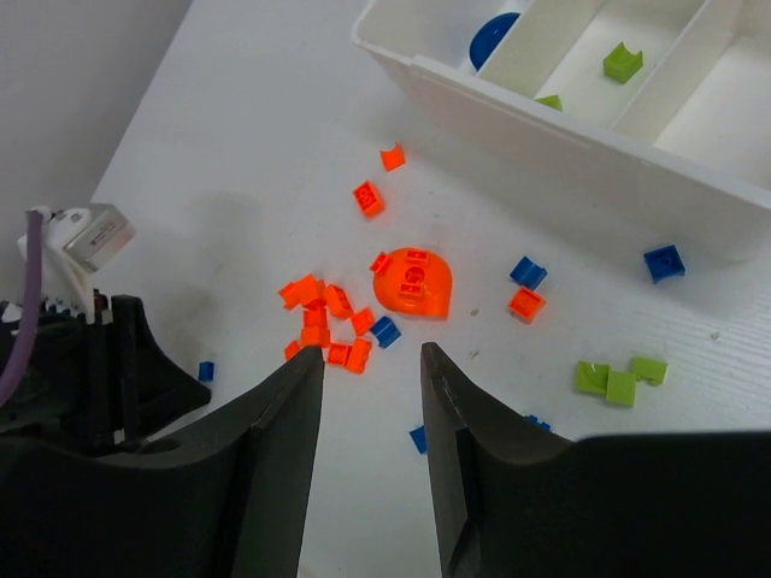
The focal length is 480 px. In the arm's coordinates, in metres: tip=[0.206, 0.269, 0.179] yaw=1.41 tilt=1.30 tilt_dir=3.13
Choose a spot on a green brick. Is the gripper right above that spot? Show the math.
Green brick: at (622, 382)
Spot straight below the gripper: (510, 414)
Gap right in the picture ≈ 0.063 m
Gap up in the picture ≈ 0.011 m
Picture right, in the arm's axes = (cos(yaw), sin(yaw)) = (cos(1.41), sin(1.41)) = (0.160, 0.987)
Picture up, in the arm's axes = (-sin(yaw), cos(yaw)) = (-0.987, 0.160)
Move = gap right * picture right + gap up * picture up = 0.063 * (0.160, 0.987) + 0.011 * (-0.987, 0.160) = (-0.001, 0.064) m
Goal = tip + move = (0.206, 0.269) + (-0.001, 0.064) = (0.205, 0.333) m
Distance to move = sqrt((-0.001)^2 + 0.064^2) = 0.064 m
Lined up (within 0.02 m)? 0.064 >= 0.02, so no
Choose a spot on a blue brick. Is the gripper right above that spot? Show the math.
Blue brick: at (528, 276)
Spot straight below the gripper: (510, 414)
Gap right in the picture ≈ 0.023 m
Gap up in the picture ≈ 0.080 m
Picture right, in the arm's axes = (cos(yaw), sin(yaw)) = (cos(1.41), sin(1.41)) = (0.160, 0.987)
Picture up, in the arm's axes = (-sin(yaw), cos(yaw)) = (-0.987, 0.160)
Move = gap right * picture right + gap up * picture up = 0.023 * (0.160, 0.987) + 0.080 * (-0.987, 0.160) = (-0.075, 0.036) m
Goal = tip + move = (0.206, 0.269) + (-0.075, 0.036) = (0.131, 0.305) m
Distance to move = sqrt((-0.075)^2 + 0.036^2) = 0.083 m
Lined up (within 0.02 m)? 0.083 >= 0.02, so no
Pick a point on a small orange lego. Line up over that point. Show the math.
Small orange lego: at (525, 304)
Spot straight below the gripper: (510, 414)
Gap right in the picture ≈ 0.018 m
Gap up in the picture ≈ 0.063 m
Picture right, in the arm's axes = (cos(yaw), sin(yaw)) = (cos(1.41), sin(1.41)) = (0.160, 0.987)
Picture up, in the arm's axes = (-sin(yaw), cos(yaw)) = (-0.987, 0.160)
Move = gap right * picture right + gap up * picture up = 0.018 * (0.160, 0.987) + 0.063 * (-0.987, 0.160) = (-0.059, 0.028) m
Goal = tip + move = (0.206, 0.269) + (-0.059, 0.028) = (0.147, 0.297) m
Distance to move = sqrt((-0.059)^2 + 0.028^2) = 0.065 m
Already lined up (within 0.02 m)? 0.065 >= 0.02, so no
